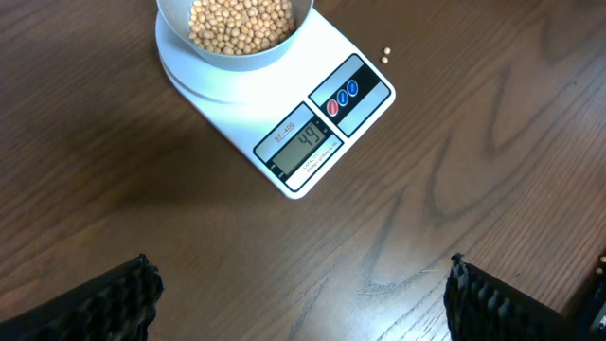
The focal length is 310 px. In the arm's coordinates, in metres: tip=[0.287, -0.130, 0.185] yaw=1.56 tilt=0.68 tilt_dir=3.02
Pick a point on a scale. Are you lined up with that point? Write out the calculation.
Scale: pixel (294, 109)
Where the gripper would land if it went straight down: (285, 252)
Error right in the picture ≈ 0.005 m
Error up in the picture ≈ 0.128 m
Picture right, in the arm's axes = (cos(yaw), sin(yaw)) = (cos(1.56), sin(1.56)) = (0.011, 1.000)
Picture up, in the arm's axes = (-sin(yaw), cos(yaw)) = (-1.000, 0.011)
Move = error right × picture right + error up × picture up = 0.005 × (0.011, 1.000) + 0.128 × (-1.000, 0.011) = (-0.128, 0.006) m
Target = tip + move = (0.287, -0.130) + (-0.128, 0.006) = (0.159, -0.124) m
Length of the move = √((-0.128)² + 0.006²) = 0.128 m
Lined up (within 0.02 m)? 0.128 ≥ 0.02, so no
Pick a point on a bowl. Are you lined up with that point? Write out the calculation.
Bowl: pixel (259, 61)
Where the gripper would land if it went straight down: (285, 252)
Error right in the picture ≈ -0.026 m
Error up in the picture ≈ 0.146 m
Picture right, in the arm's axes = (cos(yaw), sin(yaw)) = (cos(1.56), sin(1.56)) = (0.011, 1.000)
Picture up, in the arm's axes = (-sin(yaw), cos(yaw)) = (-1.000, 0.011)
Move = error right × picture right + error up × picture up = -0.026 × (0.011, 1.000) + 0.146 × (-1.000, 0.011) = (-0.146, -0.024) m
Target = tip + move = (0.287, -0.130) + (-0.146, -0.024) = (0.141, -0.154) m
Length of the move = √((-0.146)² + (-0.024)²) = 0.148 m
Lined up (within 0.02 m)? 0.148 ≥ 0.02, so no
